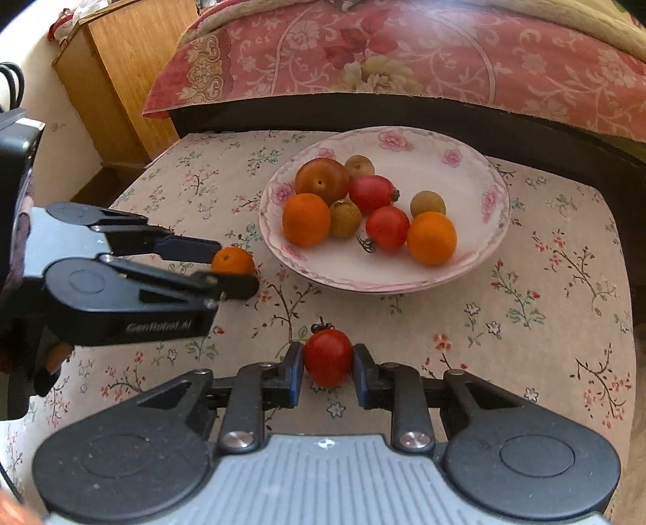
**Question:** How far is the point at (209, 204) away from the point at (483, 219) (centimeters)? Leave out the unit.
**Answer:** 25.3

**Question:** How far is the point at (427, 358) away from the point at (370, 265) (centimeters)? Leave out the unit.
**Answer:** 7.0

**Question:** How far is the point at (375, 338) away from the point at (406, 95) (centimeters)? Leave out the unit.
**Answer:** 23.3

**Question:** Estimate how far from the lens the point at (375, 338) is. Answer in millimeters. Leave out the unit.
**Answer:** 173

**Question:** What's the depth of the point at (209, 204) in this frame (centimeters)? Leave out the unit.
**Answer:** 28.7

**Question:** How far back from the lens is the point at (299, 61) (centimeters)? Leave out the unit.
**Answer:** 27.5

